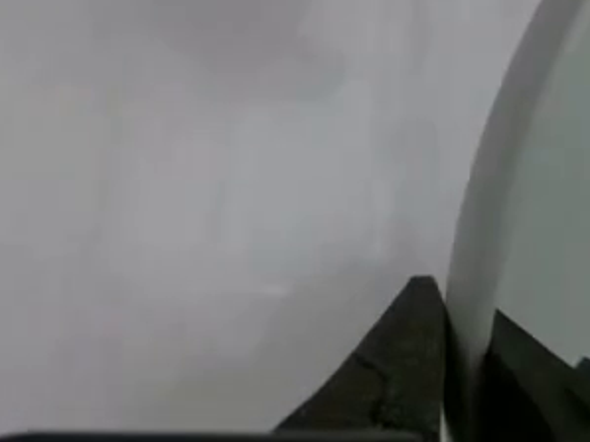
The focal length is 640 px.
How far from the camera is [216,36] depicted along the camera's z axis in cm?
36.5

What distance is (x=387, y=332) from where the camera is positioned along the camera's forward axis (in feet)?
0.270

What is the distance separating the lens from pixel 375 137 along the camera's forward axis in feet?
1.177

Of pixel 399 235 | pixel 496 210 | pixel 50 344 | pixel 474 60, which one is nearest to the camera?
pixel 496 210

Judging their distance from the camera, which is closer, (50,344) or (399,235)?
(50,344)

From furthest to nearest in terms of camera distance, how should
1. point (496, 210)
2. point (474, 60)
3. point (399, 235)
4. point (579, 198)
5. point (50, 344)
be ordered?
point (474, 60) → point (399, 235) → point (50, 344) → point (579, 198) → point (496, 210)

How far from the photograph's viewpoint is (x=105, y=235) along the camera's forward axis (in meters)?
0.331

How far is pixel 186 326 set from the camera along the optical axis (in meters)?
0.324

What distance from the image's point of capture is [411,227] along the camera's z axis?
34.7 cm

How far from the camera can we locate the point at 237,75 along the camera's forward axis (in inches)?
14.15

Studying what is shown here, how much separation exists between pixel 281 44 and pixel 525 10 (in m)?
0.161

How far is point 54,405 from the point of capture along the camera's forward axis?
0.310 metres

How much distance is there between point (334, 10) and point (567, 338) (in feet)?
0.979

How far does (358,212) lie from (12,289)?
17.1cm

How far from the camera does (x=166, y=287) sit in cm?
32.7

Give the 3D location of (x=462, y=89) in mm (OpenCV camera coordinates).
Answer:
(100, -78, 372)

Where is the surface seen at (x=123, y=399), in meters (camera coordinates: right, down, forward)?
(-0.078, 0.082, 0.313)

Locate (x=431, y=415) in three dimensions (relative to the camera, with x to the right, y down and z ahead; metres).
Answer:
(0.014, 0.019, 0.064)

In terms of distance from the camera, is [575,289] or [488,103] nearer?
[575,289]

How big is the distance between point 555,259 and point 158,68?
286 millimetres

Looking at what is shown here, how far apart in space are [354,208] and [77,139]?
0.479ft

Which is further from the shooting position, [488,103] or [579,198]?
[488,103]

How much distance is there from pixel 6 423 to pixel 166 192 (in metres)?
0.125
